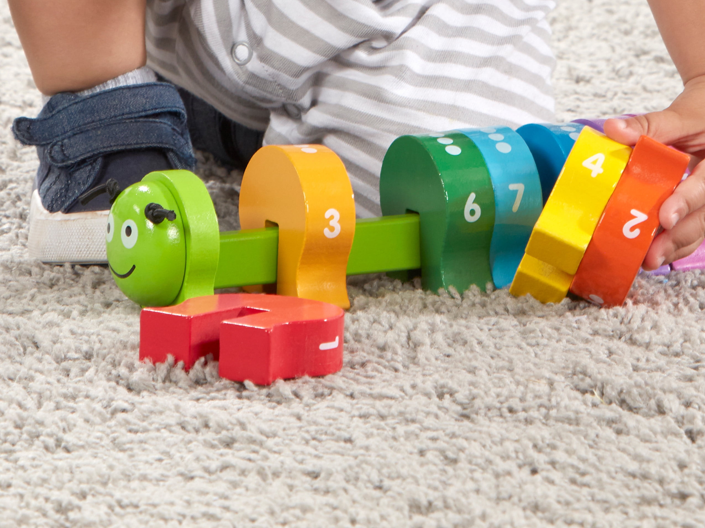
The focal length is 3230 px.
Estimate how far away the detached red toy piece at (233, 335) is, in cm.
136.5
